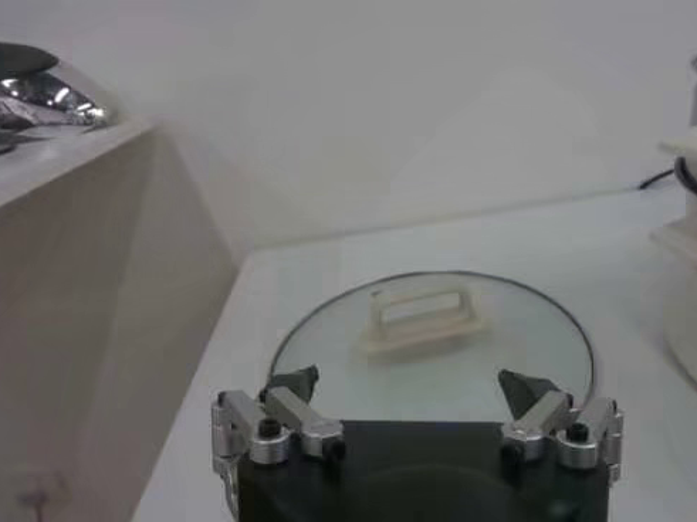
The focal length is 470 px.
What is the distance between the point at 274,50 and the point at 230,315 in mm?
323

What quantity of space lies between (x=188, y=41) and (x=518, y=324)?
0.50 meters

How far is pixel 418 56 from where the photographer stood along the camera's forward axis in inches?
22.74

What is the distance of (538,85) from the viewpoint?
0.59 m

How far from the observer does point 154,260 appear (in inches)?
27.96

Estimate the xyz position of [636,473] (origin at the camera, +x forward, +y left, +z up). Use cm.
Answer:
(27.9, -18.4, -13.6)

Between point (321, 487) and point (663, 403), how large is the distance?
0.31 metres

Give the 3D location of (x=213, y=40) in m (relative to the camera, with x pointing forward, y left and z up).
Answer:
(0.575, 0.160, 0.264)

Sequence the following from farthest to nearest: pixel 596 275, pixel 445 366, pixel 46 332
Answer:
pixel 46 332, pixel 596 275, pixel 445 366

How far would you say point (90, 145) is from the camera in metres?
0.47

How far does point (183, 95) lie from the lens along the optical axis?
0.60 m

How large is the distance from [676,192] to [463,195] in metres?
0.30

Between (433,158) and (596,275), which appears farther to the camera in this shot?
(433,158)

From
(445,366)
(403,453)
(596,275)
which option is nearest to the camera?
(403,453)

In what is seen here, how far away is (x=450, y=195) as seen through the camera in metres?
0.66

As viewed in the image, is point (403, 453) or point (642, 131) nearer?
point (403, 453)

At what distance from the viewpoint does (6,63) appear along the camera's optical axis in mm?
531

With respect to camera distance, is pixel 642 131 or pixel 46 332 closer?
pixel 642 131

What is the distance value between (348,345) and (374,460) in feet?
1.00

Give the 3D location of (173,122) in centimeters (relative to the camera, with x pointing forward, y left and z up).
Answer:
(62.1, 22.2, 17.7)

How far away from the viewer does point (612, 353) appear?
1.222 feet

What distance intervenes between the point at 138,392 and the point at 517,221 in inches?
26.62

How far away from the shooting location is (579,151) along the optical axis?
24.68 inches
